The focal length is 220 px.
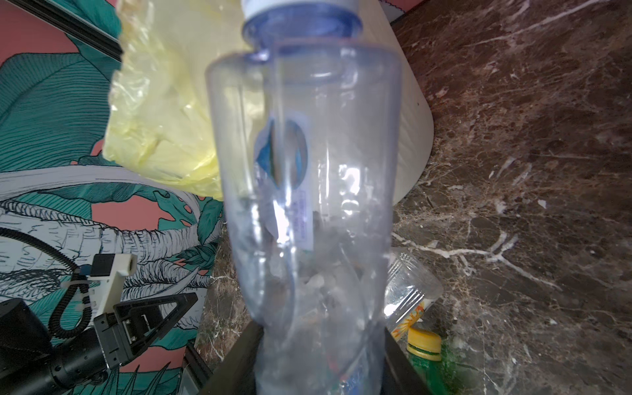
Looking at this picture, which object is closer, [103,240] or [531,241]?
[531,241]

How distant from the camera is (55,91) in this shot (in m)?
0.527

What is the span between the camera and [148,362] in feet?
1.995

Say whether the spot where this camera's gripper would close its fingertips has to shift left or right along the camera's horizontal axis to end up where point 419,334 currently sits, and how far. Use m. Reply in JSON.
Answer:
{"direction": "right", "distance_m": 0.104}

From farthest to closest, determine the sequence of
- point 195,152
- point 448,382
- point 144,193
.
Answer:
1. point 144,193
2. point 448,382
3. point 195,152

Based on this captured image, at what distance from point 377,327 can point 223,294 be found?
1.986 feet

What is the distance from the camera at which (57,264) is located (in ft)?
1.678

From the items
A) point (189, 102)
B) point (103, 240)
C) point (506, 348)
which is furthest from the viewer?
point (103, 240)

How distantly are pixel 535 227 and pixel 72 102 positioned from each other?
90.5 cm

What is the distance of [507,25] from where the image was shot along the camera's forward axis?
0.269 meters

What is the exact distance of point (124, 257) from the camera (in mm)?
326

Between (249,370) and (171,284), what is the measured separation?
733 mm

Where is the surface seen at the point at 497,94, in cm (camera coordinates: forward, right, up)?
(25.8, 21.6, 11.8)

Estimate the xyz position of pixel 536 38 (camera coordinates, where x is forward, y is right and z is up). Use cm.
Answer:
(24.5, 24.7, 17.0)

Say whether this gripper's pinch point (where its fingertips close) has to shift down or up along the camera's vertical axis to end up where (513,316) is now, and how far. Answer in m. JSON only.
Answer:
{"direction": "down", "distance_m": 0.047}

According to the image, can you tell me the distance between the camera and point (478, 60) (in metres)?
0.283

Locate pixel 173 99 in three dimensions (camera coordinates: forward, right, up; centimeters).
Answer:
(12.0, -7.6, 5.3)

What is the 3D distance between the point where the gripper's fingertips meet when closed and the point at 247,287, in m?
0.034

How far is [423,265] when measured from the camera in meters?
0.260

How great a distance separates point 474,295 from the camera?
8.99 inches

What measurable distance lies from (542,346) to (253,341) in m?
0.253

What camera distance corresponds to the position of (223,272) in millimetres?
629

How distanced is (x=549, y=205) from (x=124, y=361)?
1.543 ft

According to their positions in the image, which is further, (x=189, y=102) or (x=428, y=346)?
(x=428, y=346)

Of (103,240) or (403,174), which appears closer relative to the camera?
(403,174)

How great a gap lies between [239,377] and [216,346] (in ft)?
2.009

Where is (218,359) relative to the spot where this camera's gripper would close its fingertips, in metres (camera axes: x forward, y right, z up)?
(0.442, -0.229, -0.302)
